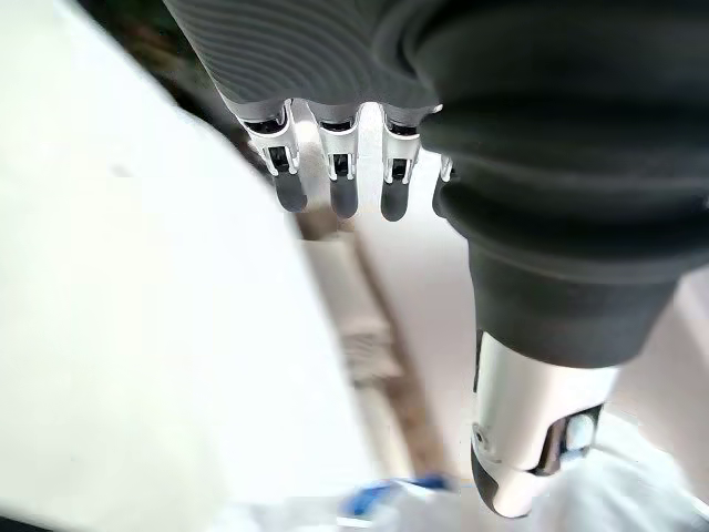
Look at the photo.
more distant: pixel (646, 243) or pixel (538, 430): Pixel (538, 430).
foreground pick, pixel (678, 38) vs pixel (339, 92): Pixel (678, 38).
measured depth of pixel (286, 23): 67 millimetres.
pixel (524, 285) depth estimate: 69 millimetres.
